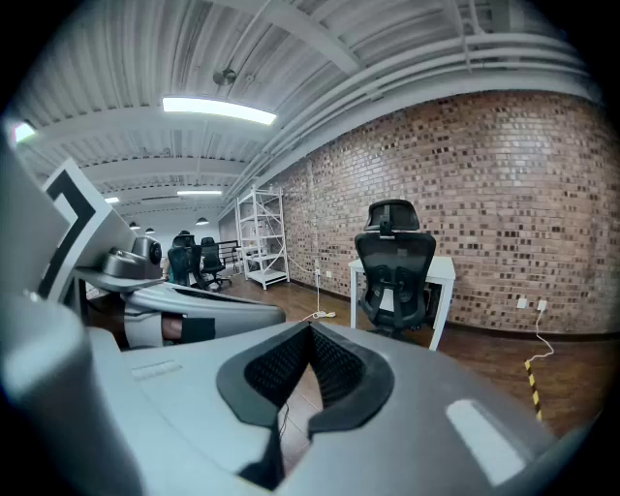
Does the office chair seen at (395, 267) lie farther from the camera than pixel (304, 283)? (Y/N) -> N.
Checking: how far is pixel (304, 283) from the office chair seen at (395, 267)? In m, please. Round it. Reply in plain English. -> Somewhere around 2.0 meters.
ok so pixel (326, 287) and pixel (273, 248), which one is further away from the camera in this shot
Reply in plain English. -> I'd go with pixel (273, 248).
